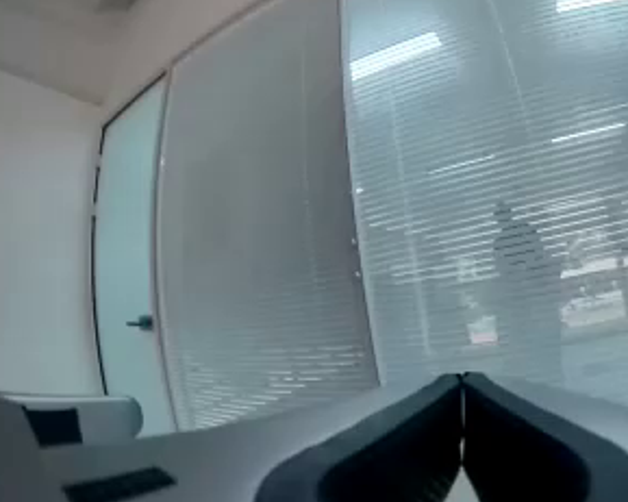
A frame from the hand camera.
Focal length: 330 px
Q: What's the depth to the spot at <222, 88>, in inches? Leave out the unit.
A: 62.6
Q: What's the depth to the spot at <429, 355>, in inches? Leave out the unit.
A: 35.1
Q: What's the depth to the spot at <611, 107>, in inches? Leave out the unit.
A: 23.3
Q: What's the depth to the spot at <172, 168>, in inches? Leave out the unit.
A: 69.5
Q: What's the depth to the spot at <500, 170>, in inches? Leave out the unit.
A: 31.0
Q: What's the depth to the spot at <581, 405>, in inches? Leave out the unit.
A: 24.1
